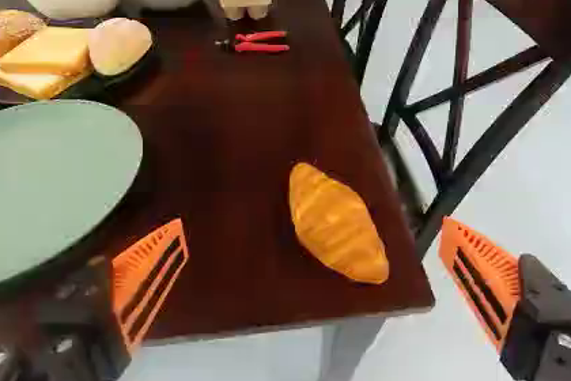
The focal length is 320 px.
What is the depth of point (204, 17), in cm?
64.0
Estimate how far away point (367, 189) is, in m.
0.356
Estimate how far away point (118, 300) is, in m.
0.120
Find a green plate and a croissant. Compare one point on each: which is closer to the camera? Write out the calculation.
Green plate: at (18, 183), depth: about 34.0 cm
Croissant: at (335, 229), depth: about 27.6 cm
Compare the depths: 27.6 < 34.0
Closer: croissant
